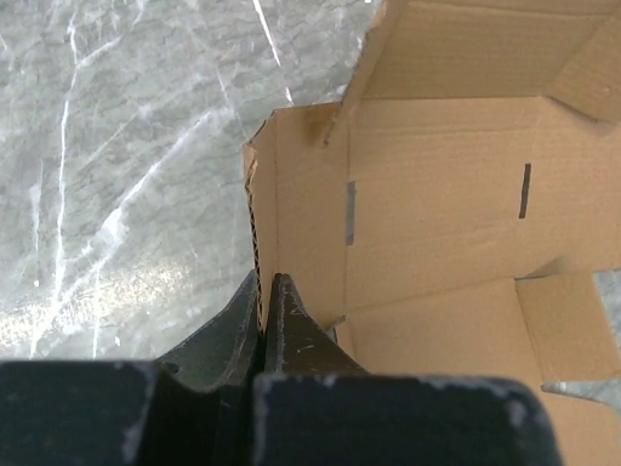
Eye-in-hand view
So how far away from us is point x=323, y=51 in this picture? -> From where the picture was taken, point x=323, y=51 is about 28.5 cm away.
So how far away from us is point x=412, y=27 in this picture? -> From where the picture was taken, point x=412, y=27 is about 17.0 cm away.
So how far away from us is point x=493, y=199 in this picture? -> From where the picture was taken, point x=493, y=199 is about 24.8 cm away.
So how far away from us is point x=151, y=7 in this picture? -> From where the picture was taken, point x=151, y=7 is about 27.1 cm away.
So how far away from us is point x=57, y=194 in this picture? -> From where the picture was taken, point x=57, y=194 is about 24.2 cm away.
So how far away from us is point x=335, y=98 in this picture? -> From where the picture was taken, point x=335, y=98 is about 28.0 cm away.
